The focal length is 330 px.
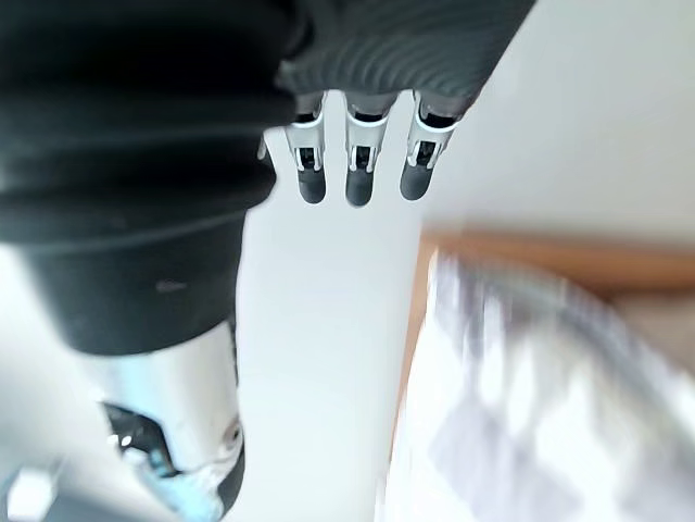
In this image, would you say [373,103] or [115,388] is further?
[373,103]

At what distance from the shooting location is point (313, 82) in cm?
7.2

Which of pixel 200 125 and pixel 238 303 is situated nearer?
pixel 200 125

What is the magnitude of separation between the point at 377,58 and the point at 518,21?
2.8cm

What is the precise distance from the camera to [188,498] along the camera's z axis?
9.3 centimetres

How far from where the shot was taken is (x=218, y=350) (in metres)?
0.081

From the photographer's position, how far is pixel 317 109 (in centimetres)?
12.9

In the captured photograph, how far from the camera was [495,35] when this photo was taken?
0.218 feet

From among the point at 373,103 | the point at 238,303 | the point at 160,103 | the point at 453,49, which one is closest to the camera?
the point at 160,103

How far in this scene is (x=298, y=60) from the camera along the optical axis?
0.064 metres

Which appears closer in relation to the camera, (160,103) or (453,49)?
(160,103)

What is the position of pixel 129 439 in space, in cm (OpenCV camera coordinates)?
(-4.8, 3.8, 7.5)

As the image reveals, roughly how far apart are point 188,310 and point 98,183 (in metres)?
0.029

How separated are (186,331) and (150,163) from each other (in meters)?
0.035

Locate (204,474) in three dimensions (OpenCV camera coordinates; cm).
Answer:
(-3.7, 5.6, 9.1)

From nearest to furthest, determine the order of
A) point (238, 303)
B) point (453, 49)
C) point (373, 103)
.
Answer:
point (453, 49), point (373, 103), point (238, 303)

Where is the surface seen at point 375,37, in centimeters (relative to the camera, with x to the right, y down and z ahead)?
(0.7, -4.5, 6.2)

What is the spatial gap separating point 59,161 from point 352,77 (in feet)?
0.187

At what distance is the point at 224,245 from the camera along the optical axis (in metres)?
0.067

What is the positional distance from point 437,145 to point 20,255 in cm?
13.5

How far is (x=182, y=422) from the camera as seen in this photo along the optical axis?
77 mm

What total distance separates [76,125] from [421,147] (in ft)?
0.415

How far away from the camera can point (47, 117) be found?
42 mm
